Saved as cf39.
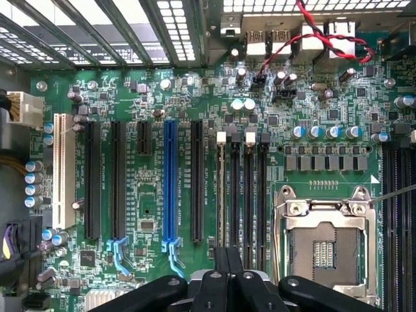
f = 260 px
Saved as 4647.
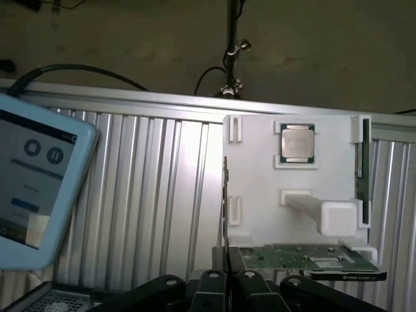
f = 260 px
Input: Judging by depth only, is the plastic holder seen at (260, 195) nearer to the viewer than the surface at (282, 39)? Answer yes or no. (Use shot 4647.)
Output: yes
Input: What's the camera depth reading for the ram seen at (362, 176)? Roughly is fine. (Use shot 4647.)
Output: 330 millimeters
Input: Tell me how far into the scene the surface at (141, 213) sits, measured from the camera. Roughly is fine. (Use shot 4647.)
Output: 373 millimeters
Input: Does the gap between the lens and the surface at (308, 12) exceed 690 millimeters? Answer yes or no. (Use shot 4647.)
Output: yes
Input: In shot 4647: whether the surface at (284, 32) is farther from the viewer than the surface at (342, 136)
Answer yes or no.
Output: yes
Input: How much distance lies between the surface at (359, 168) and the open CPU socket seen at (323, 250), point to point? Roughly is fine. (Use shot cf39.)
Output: 66 millimeters
